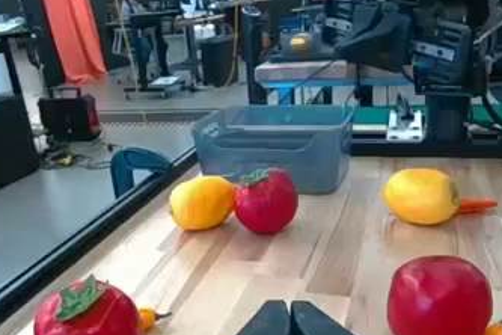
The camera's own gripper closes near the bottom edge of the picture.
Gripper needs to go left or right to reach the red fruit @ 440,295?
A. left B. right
B
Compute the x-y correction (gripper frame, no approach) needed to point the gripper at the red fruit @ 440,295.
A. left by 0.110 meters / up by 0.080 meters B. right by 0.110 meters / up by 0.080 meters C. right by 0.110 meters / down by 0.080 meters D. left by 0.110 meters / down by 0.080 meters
C
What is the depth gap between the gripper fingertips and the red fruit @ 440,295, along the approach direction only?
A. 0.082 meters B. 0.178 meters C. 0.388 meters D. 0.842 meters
B
